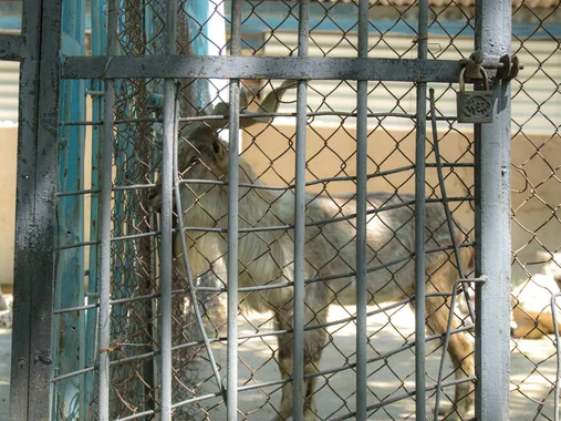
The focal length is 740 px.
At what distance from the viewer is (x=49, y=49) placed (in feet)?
7.91

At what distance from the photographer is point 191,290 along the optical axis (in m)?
2.46

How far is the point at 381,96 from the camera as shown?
28.6 ft

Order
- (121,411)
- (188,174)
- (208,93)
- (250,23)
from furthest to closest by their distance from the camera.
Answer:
(250,23) > (208,93) > (188,174) > (121,411)

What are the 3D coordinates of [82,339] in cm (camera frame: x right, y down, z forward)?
(-92, 60, 341)

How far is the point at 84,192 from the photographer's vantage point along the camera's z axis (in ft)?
8.13

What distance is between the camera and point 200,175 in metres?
4.40

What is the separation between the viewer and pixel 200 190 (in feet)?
14.9

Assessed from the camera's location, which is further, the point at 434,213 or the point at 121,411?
the point at 434,213

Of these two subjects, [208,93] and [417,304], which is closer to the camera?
[417,304]

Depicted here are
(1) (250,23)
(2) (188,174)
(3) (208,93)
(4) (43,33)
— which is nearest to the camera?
(4) (43,33)

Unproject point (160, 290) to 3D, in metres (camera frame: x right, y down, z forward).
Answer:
(-0.40, 0.27, 2.48)

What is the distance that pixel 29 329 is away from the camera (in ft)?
7.92

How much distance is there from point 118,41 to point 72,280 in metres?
1.18

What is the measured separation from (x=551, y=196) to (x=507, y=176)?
8.08 meters

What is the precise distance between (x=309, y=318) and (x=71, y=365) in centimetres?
187

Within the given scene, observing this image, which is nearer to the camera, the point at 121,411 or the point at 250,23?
the point at 121,411

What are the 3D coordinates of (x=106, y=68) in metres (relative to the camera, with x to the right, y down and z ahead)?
(-0.57, -0.47, 2.44)

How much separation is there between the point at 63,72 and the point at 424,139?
1.26m

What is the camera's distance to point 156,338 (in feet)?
14.2

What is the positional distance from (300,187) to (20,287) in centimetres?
98

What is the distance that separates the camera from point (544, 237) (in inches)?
395

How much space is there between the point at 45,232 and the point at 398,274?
12.1 feet
